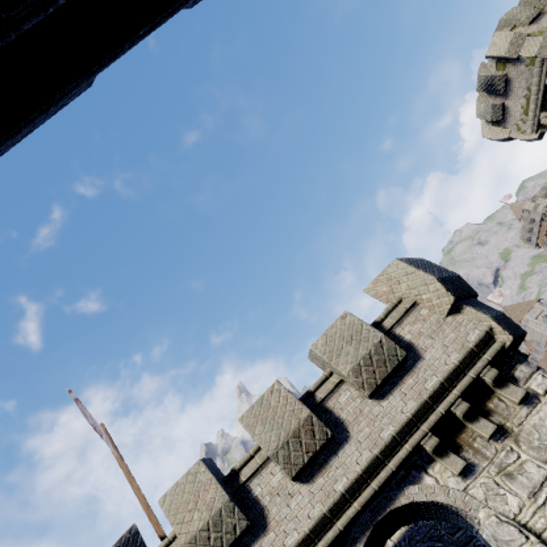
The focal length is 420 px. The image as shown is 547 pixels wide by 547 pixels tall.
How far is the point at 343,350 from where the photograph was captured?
1021 cm

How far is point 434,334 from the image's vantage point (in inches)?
407

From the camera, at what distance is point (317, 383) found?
1044cm

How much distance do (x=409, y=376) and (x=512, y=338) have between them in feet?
7.54

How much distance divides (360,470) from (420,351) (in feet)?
10.0

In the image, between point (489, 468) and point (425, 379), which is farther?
point (425, 379)

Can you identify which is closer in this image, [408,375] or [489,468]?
[489,468]

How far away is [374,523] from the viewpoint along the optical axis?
339 inches

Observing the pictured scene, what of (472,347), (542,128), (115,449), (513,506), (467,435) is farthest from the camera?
(542,128)

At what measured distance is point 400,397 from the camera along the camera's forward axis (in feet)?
31.6

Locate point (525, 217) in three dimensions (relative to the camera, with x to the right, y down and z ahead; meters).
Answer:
(44.87, -9.71, 81.51)

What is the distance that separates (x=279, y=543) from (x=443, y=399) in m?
4.63

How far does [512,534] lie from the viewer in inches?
309

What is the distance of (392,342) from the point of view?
10079 mm

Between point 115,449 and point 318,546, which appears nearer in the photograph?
point 318,546

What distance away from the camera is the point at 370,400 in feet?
32.1

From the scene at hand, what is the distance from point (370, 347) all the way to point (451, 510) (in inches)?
142

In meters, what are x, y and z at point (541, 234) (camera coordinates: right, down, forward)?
(48.10, -6.68, 82.37)

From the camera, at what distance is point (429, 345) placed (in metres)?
10.2

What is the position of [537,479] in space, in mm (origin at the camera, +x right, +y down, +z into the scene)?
(4960, 3944, 8422)

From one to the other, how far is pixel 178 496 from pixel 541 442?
24.9ft

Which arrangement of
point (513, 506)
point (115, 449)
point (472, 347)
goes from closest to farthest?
point (513, 506)
point (472, 347)
point (115, 449)

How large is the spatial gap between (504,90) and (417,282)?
26.5 m
